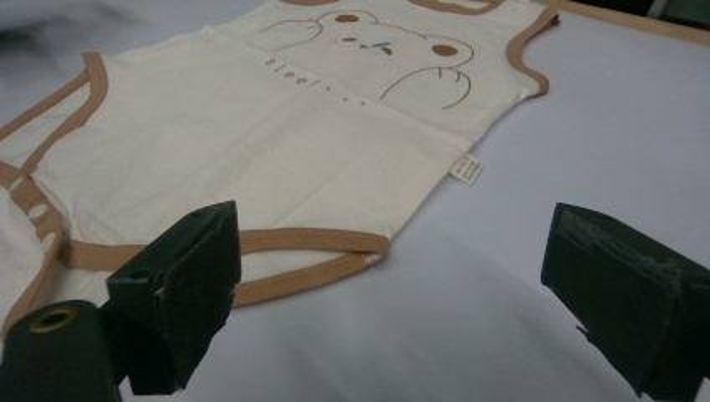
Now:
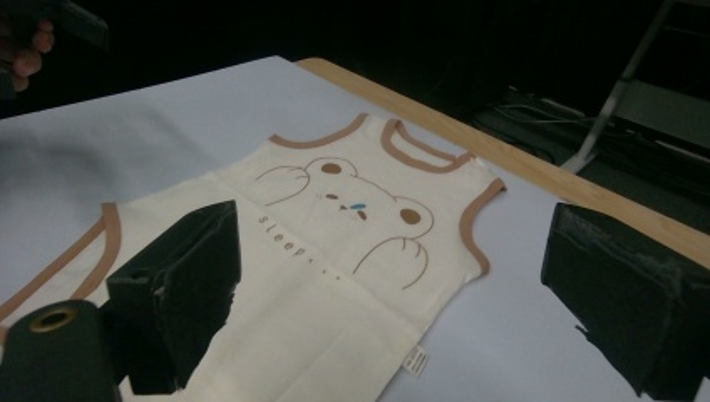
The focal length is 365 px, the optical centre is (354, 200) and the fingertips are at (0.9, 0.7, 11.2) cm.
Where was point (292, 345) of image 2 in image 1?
[311, 161]
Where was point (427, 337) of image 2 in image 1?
[479, 147]
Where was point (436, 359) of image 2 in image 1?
[492, 169]
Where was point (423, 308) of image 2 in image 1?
[470, 122]
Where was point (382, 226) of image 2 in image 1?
[412, 60]
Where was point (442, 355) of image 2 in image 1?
[500, 163]
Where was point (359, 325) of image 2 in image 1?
[392, 140]
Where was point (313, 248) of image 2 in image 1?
[331, 79]
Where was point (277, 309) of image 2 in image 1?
[290, 131]
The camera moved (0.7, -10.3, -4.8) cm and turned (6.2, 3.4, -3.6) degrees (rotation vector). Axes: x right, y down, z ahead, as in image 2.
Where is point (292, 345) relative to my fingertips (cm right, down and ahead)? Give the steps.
In image 1: (311, 161)
Lens distortion: small
Corrected for the turn = (311, 161) rotated by (-6.2, -3.4, 3.6) degrees = (290, 197)
Disparity in y = 197 - 345 = -148 px
Pixels from centre = 197 - 200 = -3 px
Depth = (focal length * move down - pixels from centre * move ahead) / disparity = (365 * (-10.3) - (-3) * (-4.8)) / (-148) = (-3759.5 - 14.4) / (-148) = -3773.9 / (-148) = 25.5 cm
Right of the camera = (x - centre x) * depth / focal length = (292 - 354) * 25.5 / 365 = -4.3 cm
Down from the camera = (y - centre y) * depth / focal length = (345 - 200) * 25.5 / 365 = 10.1 cm
From the fingertips = (right, down, depth) - fingertips = (-4.3, 10.1, 25.5) - (0.9, 0.7, 11.2) = (-5.2, 9.4, 14.3) cm
Is that point where the fingertips would close? no
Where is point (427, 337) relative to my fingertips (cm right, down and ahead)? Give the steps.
In image 1: (479, 147)
Lens distortion: small
Corrected for the turn = (479, 147) rotated by (-6.2, -3.4, 3.6) degrees = (456, 194)
Disparity in y = 194 - 337 = -143 px
Pixels from centre = 194 - 200 = -6 px
Depth = (focal length * move down - pixels from centre * move ahead) / disparity = (365 * (-10.3) - (-6) * (-4.8)) / (-143) = (-3759.5 - 28.8) / (-143) = -3788.3 / (-143) = 26.5 cm
Right of the camera = (x - centre x) * depth / focal length = (427 - 354) * 26.5 / 365 = 5.3 cm
Down from the camera = (y - centre y) * depth / focal length = (337 - 200) * 26.5 / 365 = 9.9 cm
From the fingertips = (right, down, depth) - fingertips = (5.3, 9.9, 26.5) - (0.9, 0.7, 11.2) = (4.4, 9.2, 15.3) cm
Is that point where the fingertips would close? no
